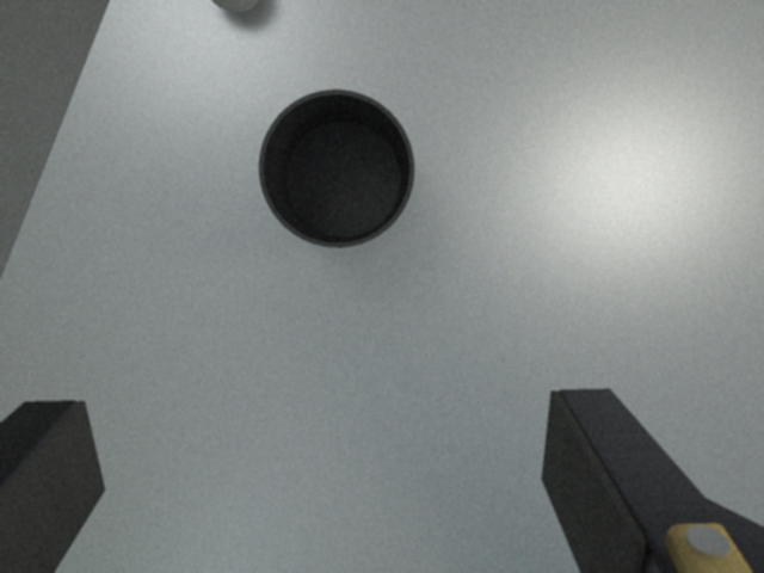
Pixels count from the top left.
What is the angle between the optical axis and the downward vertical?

7°.

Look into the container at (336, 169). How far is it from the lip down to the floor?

9 centimetres.

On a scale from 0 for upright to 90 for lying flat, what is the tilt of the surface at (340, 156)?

90°.

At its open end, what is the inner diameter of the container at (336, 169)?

8 centimetres.

